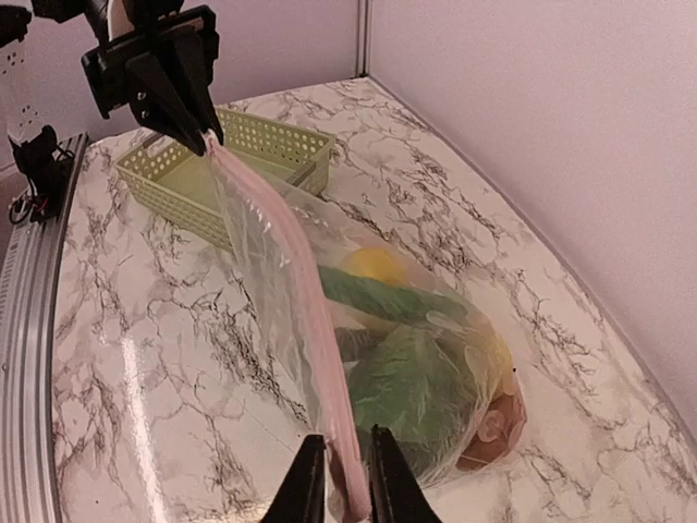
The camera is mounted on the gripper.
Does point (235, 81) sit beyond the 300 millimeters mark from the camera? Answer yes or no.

Yes

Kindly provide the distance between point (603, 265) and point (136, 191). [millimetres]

700 millimeters

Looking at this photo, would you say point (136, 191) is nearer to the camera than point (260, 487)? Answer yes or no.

No

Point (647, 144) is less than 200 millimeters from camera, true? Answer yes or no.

No

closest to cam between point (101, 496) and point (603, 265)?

Point (101, 496)

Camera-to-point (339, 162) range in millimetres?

621 millimeters

